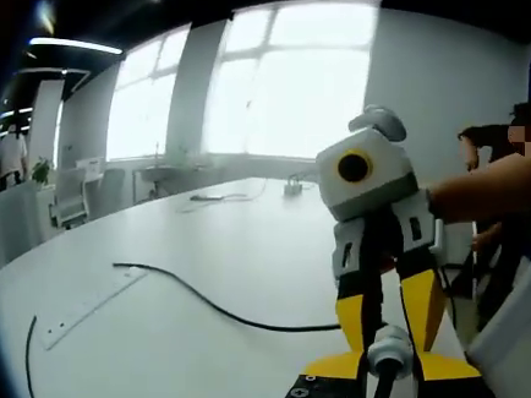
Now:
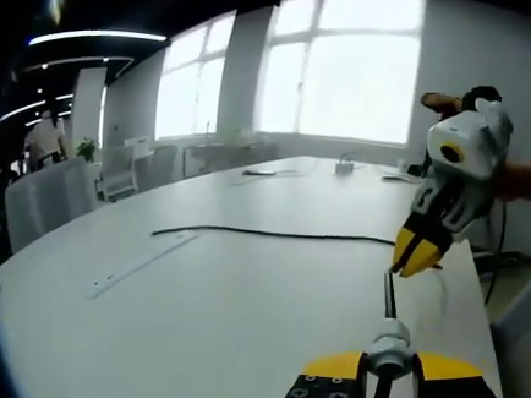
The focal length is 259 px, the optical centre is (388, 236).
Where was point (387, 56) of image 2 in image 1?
[336, 72]
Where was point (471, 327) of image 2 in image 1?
hidden
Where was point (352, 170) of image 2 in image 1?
[301, 192]
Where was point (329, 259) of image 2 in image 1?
[284, 292]
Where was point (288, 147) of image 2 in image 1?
[236, 169]
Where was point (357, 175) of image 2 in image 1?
[306, 197]
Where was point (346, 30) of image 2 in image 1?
[297, 45]
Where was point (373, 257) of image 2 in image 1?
[330, 288]
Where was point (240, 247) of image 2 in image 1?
[190, 284]
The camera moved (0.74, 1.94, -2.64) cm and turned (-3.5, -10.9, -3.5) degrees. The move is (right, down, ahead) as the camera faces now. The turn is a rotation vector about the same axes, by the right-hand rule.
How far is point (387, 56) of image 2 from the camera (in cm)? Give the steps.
Match in image 1: (336, 72)
Lens distortion: too large to triangulate
Depth by eye ≈ 207.2 cm
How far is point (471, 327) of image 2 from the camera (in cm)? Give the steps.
Match in image 1: hidden, so can't triangulate
Depth by eye ≈ 32.6 cm
